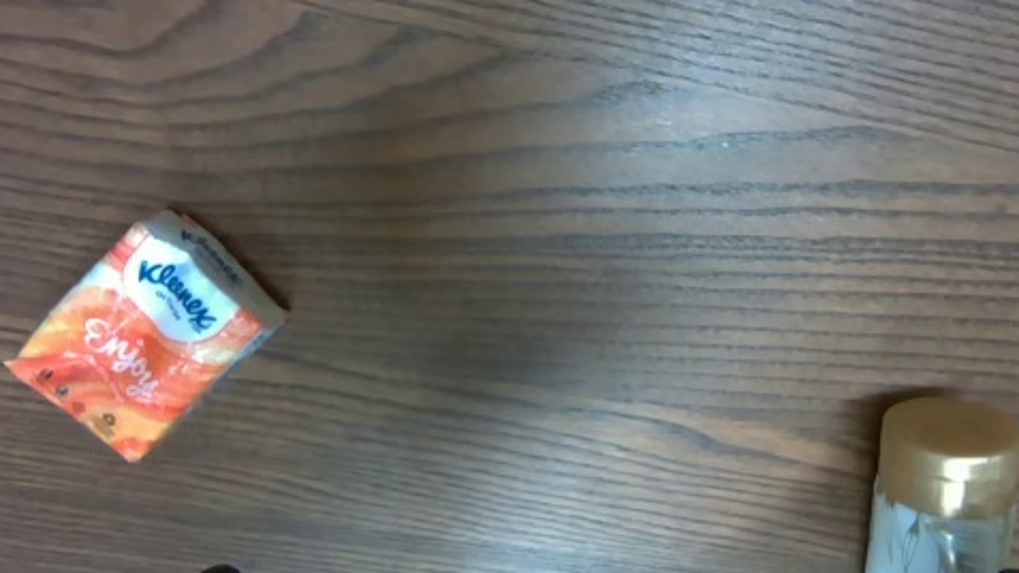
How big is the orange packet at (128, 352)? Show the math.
Real size ≈ 7.8 cm
Endpoints: (68, 413), (227, 254)
Size in pixels = √((227 − 68)² + (413 − 254)²) = 225 px
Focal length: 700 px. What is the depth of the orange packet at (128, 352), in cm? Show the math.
Depth = focal length × real size / size in pixels = 700 × 7.8 / 225 = 24.3 cm
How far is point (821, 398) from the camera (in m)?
0.28
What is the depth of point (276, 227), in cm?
25.0
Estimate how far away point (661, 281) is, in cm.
26.4
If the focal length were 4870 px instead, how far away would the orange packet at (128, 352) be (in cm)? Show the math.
Depth = focal length × real size / size in pixels = 4870 × 7.8 / 225 = 168.8 cm
